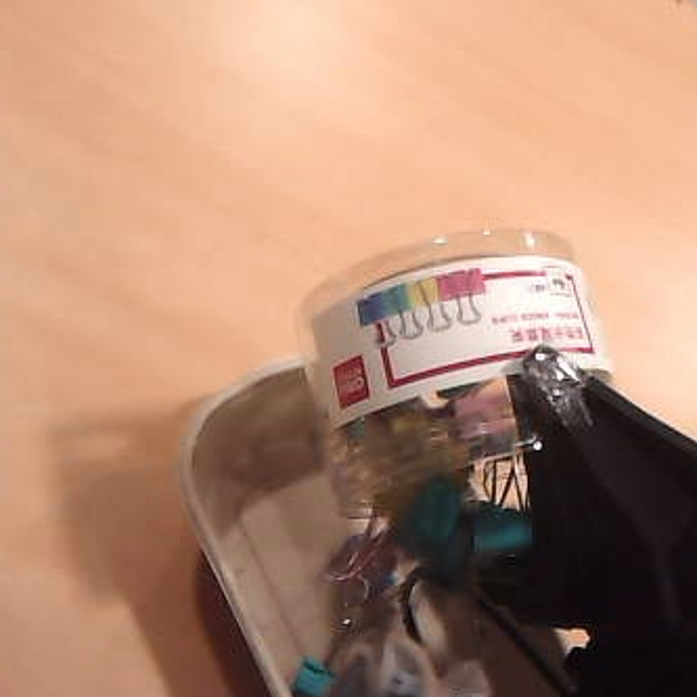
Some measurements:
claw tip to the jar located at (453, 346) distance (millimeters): 184
